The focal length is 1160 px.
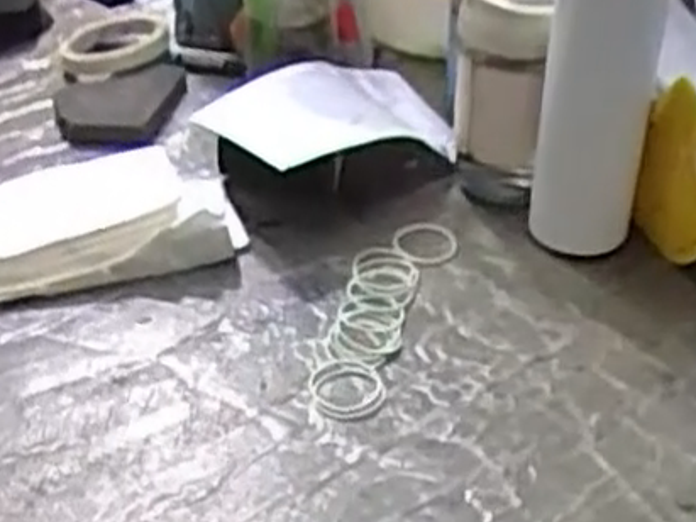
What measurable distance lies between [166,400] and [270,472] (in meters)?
0.08

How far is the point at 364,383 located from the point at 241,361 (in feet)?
0.25

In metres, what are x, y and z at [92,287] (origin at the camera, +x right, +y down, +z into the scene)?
(-0.166, 0.017, 0.742)

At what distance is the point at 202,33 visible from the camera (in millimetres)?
959

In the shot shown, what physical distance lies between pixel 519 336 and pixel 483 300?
0.118ft

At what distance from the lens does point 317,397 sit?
673mm

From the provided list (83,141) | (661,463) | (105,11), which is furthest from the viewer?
(105,11)

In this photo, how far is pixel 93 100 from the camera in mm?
907

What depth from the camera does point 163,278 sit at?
749mm

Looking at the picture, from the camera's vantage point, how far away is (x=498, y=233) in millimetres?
792

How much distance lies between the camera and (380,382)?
0.68 m

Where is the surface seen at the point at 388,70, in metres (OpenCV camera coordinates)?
(0.032, -0.149, 0.907)

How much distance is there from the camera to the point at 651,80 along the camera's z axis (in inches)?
29.33

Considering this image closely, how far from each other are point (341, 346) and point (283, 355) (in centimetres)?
3.5

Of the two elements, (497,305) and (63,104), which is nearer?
(497,305)

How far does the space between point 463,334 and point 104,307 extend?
227mm

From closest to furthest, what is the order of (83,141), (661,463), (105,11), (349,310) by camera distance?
(661,463) < (349,310) < (83,141) < (105,11)

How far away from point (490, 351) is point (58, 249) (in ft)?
0.94

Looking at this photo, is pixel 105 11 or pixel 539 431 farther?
pixel 105 11

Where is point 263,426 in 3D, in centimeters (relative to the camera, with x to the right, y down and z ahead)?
(-4.8, 9.4, 65.7)

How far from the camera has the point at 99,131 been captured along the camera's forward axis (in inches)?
34.21

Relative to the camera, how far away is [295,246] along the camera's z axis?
0.78 m
